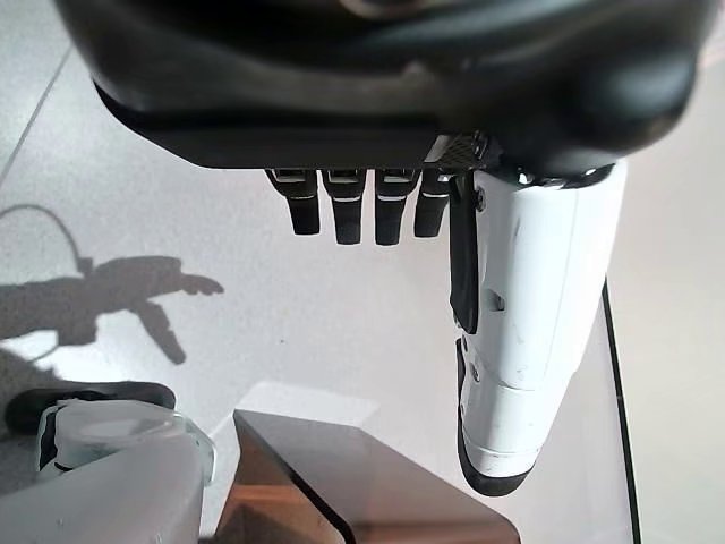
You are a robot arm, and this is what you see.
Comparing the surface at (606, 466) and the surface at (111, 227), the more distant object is the surface at (606, 466).
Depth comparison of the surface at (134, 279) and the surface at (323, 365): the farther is the surface at (323, 365).
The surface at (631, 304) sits 149.7 cm from the camera.
